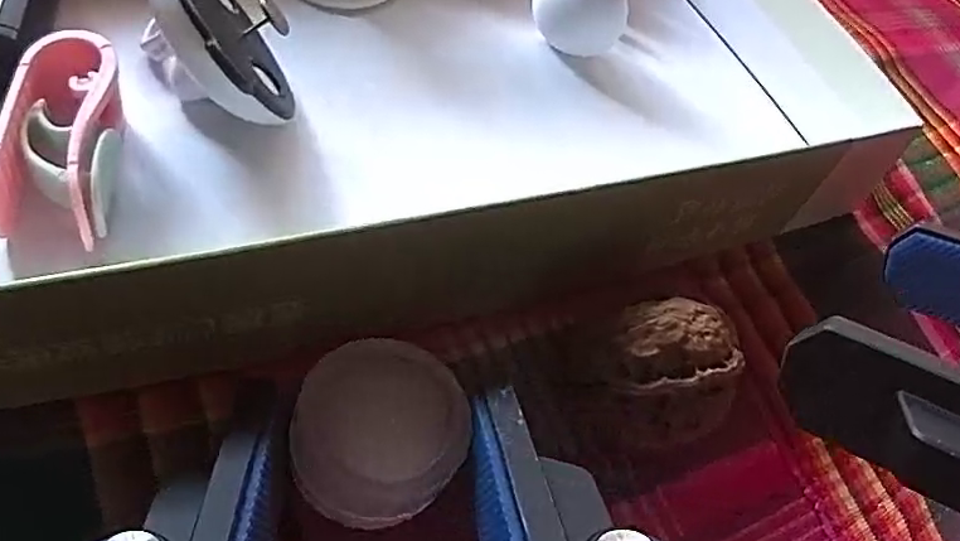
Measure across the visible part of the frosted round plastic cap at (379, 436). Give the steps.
Real size ≈ 3.0 cm
Endpoints: (379, 339), (379, 527)
Size in the image = 527 - 339 = 188 px
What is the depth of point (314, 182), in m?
0.162
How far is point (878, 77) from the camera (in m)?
0.172
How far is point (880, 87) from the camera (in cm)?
17.2
